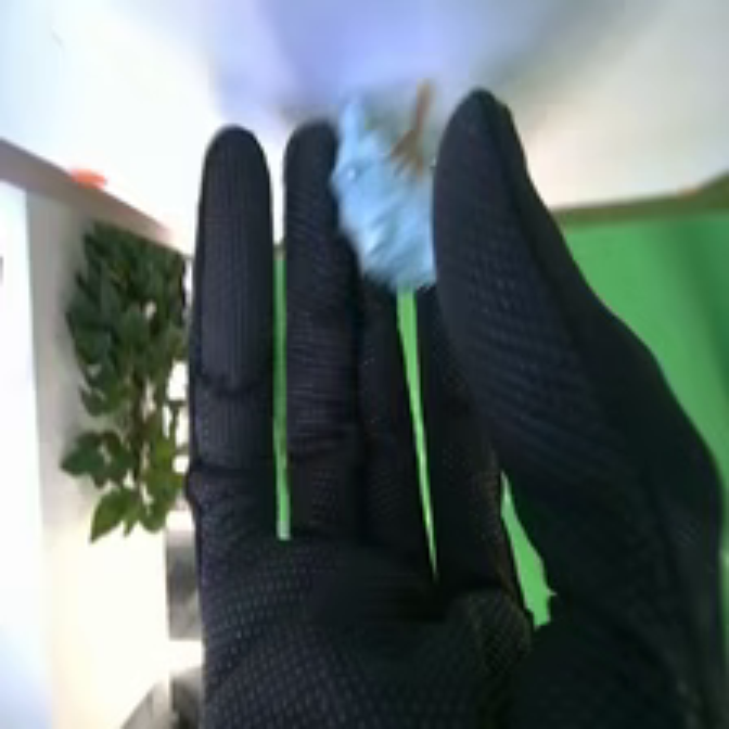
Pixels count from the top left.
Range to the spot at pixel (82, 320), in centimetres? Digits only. 237.3
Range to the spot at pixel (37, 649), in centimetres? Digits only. 236.4
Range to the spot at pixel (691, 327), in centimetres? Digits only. 97.2
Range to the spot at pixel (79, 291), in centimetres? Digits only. 244.6
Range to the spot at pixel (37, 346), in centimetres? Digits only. 222.9
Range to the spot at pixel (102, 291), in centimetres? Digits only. 235.1
